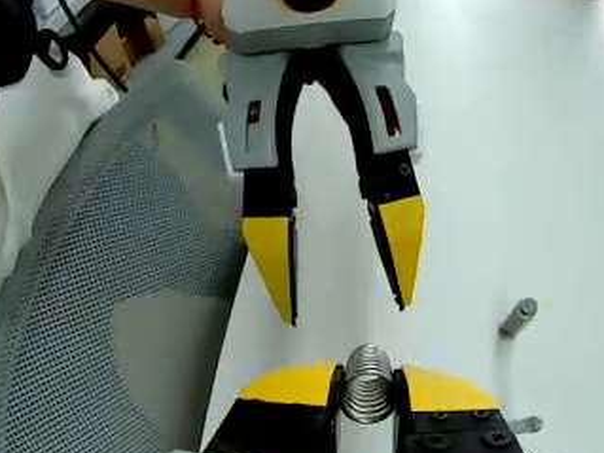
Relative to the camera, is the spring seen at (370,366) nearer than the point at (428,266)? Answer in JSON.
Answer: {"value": true}
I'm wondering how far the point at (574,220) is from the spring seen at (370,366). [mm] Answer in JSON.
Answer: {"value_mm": 309}
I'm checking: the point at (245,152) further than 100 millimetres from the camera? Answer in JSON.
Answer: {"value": true}
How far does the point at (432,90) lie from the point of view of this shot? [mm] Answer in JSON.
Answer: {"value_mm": 436}
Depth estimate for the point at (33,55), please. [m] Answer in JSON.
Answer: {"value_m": 0.208}
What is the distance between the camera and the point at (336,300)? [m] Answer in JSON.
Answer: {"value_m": 0.325}
